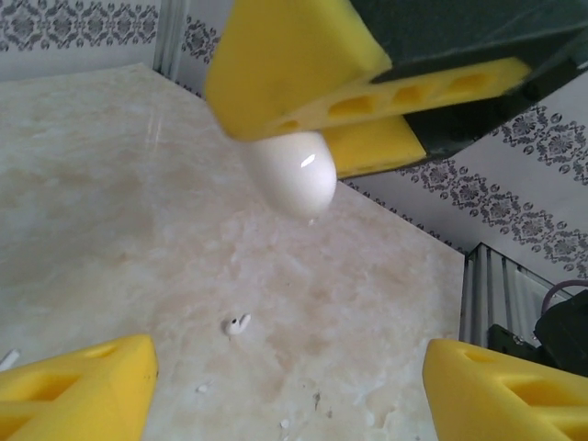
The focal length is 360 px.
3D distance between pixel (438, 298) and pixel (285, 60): 19 inches
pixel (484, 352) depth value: 3 inches
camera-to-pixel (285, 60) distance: 3 inches
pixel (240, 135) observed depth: 3 inches
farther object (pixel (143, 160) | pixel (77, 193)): Pixel (143, 160)
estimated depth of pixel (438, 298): 19 inches
